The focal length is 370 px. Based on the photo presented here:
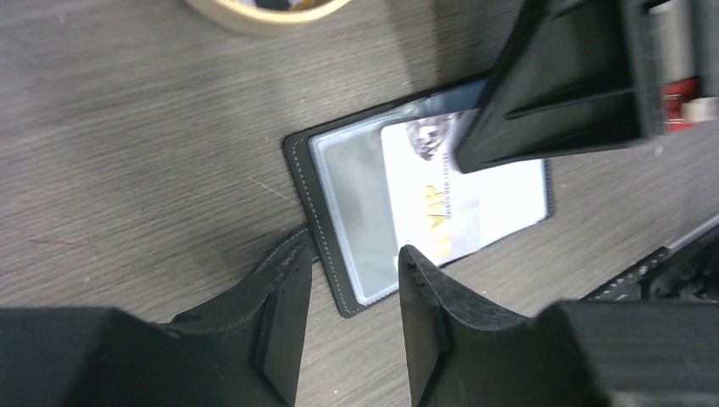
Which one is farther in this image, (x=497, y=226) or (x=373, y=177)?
(x=497, y=226)

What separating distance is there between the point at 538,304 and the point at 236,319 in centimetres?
26.6

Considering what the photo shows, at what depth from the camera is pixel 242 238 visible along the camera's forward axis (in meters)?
0.169

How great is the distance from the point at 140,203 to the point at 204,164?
0.030 m

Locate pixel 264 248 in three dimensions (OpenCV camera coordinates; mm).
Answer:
(-45, 21, 175)

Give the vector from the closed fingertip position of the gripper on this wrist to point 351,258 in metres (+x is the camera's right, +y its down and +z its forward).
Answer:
(-0.002, 0.009, 0.037)

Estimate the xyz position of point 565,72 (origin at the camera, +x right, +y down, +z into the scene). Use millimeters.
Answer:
(84, -54, 147)

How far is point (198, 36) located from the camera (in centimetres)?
14.2

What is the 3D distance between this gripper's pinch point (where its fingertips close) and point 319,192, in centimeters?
3.7

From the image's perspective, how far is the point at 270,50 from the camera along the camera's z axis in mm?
154

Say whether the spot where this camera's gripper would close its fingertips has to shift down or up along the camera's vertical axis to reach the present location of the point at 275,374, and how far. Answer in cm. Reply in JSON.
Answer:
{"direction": "down", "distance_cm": 2.2}

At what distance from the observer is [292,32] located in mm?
155

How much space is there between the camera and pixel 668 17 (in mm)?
119

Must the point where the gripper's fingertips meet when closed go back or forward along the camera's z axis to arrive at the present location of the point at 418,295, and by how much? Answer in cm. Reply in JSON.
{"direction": "back", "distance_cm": 5.4}

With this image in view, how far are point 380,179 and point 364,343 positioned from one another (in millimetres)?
100

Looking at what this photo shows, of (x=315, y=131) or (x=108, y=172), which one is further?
(x=315, y=131)

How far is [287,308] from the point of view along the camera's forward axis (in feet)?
0.323

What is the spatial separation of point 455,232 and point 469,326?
155mm

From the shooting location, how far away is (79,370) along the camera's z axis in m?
0.031

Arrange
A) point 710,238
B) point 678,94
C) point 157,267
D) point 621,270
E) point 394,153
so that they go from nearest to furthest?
point 678,94, point 157,267, point 394,153, point 621,270, point 710,238

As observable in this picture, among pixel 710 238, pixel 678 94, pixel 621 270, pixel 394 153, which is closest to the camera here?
pixel 678 94

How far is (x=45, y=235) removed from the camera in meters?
0.137

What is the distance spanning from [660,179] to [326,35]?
30.8 cm

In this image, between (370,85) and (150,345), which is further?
(370,85)

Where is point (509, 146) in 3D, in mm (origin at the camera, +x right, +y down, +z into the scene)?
(72, -28, 174)

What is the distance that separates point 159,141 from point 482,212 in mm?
171

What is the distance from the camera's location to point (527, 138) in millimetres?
169
